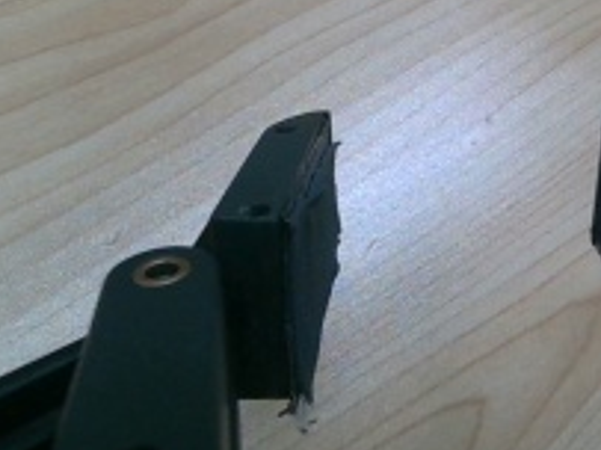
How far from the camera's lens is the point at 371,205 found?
15.3 centimetres

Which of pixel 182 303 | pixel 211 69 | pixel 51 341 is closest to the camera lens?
pixel 182 303

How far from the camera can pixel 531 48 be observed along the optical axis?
17.7 centimetres

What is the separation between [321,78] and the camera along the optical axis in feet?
0.546

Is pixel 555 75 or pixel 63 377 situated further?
pixel 555 75

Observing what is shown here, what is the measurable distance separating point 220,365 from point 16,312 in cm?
8.7

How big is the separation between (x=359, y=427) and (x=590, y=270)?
0.068 meters

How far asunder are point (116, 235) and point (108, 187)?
11 mm

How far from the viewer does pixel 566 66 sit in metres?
0.176

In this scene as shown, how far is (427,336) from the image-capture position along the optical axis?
0.142 metres

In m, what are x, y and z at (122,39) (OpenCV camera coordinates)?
(-0.043, -0.046, 0.166)

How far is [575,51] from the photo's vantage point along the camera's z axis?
7.02 inches

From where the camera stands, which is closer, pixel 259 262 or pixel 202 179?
pixel 259 262

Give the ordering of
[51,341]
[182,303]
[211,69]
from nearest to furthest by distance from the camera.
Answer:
[182,303] → [51,341] → [211,69]

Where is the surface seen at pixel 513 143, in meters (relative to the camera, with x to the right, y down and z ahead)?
(0.057, -0.022, 0.164)

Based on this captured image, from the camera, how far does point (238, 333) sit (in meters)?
0.084

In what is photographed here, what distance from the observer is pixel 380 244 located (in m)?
0.150

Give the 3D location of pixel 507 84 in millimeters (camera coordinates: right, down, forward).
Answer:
(58, -39, 171)

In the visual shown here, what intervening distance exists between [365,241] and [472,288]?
27 mm

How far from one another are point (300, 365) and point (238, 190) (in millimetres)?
24

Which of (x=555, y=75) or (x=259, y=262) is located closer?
(x=259, y=262)

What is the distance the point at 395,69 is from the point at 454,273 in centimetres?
5.9

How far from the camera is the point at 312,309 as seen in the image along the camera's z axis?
9.1cm
